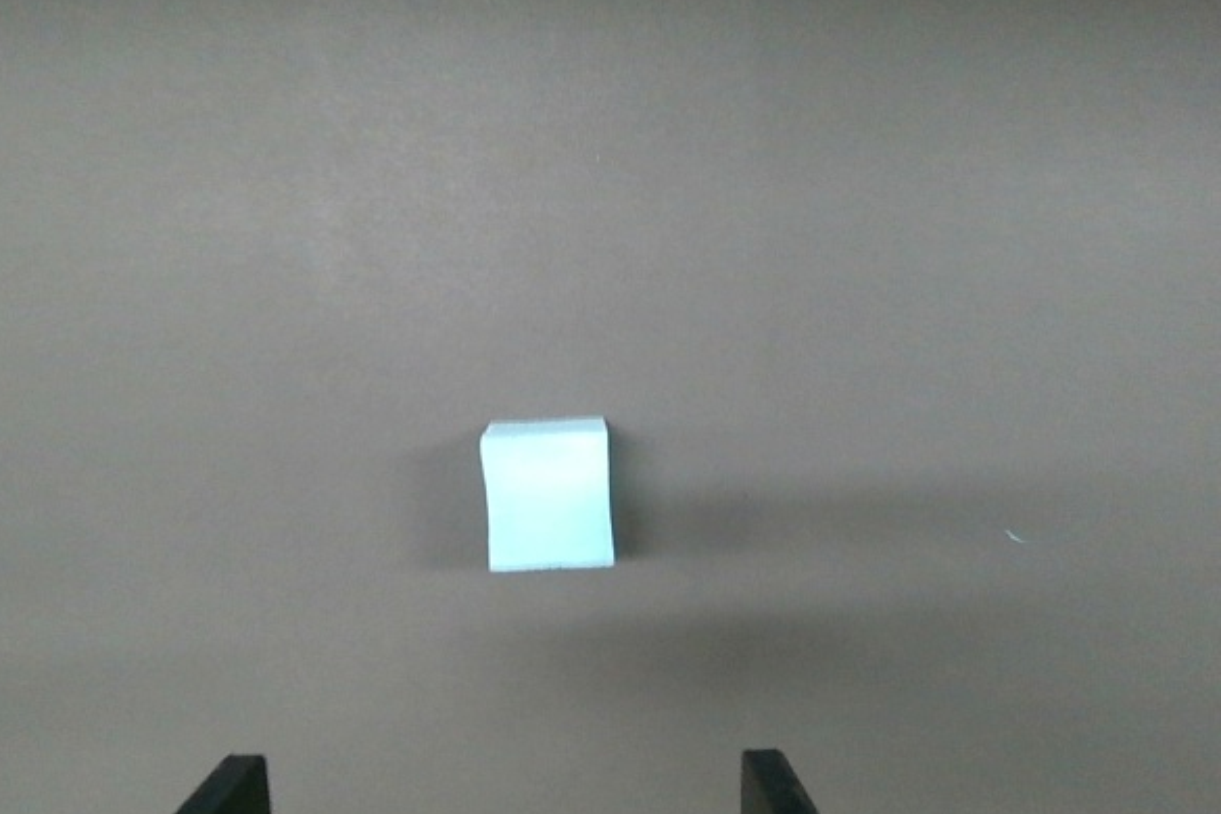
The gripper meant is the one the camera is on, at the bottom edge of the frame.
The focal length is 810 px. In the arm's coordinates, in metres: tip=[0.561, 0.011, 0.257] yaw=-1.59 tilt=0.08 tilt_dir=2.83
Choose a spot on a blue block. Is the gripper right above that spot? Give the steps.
Blue block: at (545, 468)
Spot straight below the gripper: (547, 563)
Error right in the image ≈ 0.000 m
Error up in the image ≈ 0.042 m
Image right, in the arm's axes = (cos(yaw), sin(yaw)) = (cos(-1.59), sin(-1.59)) = (-0.019, -1.000)
Image up, in the arm's axes = (-sin(yaw), cos(yaw)) = (1.000, -0.019)
Move = error right × image right + error up × image up = 0.000 × (-0.019, -1.000) + 0.042 × (1.000, -0.019) = (0.042, -0.001) m
Goal = tip + move = (0.561, 0.011) + (0.042, -0.001) = (0.603, 0.010) m
Distance to move = √(0.042² + (-0.001)²) = 0.042 m
Lined up (within 0.02 m)? 0.042 ≥ 0.02, so no
